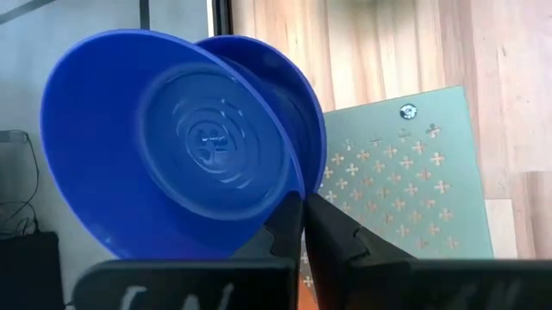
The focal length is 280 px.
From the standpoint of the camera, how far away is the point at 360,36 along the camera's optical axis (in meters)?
0.32

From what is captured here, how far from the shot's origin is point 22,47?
6.735 feet

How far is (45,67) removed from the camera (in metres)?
1.95

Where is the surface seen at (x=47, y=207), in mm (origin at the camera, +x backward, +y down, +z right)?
(-1889, 339, -1584)

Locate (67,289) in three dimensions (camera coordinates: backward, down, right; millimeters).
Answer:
(-1801, 863, -1375)

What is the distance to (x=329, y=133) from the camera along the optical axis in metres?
0.18

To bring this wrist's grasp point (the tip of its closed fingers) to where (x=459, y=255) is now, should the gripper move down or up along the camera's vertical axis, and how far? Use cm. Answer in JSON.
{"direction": "down", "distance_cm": 3.4}

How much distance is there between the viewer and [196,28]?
40.3 centimetres

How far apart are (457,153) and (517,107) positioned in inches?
7.00

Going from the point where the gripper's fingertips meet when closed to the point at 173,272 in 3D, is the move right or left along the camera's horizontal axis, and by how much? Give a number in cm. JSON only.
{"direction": "left", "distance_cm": 2.3}

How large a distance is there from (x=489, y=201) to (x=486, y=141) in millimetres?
59

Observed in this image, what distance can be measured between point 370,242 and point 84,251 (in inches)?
85.11

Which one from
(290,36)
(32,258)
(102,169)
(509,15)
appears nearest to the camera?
(102,169)

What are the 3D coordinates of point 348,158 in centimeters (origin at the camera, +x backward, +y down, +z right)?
(-17.3, 0.1, 4.4)

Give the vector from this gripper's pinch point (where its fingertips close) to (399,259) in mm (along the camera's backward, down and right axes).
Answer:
(52, 2, 15)

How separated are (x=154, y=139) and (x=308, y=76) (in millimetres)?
233

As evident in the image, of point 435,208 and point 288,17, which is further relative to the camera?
point 288,17

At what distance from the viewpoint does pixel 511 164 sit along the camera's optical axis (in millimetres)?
264

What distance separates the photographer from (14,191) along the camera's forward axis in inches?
80.01

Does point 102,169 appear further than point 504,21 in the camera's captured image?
No

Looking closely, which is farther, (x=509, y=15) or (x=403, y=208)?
(x=509, y=15)

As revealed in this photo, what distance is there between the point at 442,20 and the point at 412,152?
0.696ft

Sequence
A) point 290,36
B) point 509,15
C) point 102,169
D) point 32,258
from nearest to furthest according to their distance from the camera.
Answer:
1. point 102,169
2. point 509,15
3. point 290,36
4. point 32,258

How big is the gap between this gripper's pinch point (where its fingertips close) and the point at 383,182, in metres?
0.08

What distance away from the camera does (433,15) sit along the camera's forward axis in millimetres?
291

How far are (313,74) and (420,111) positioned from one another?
20.1 centimetres

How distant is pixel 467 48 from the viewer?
27.9 cm
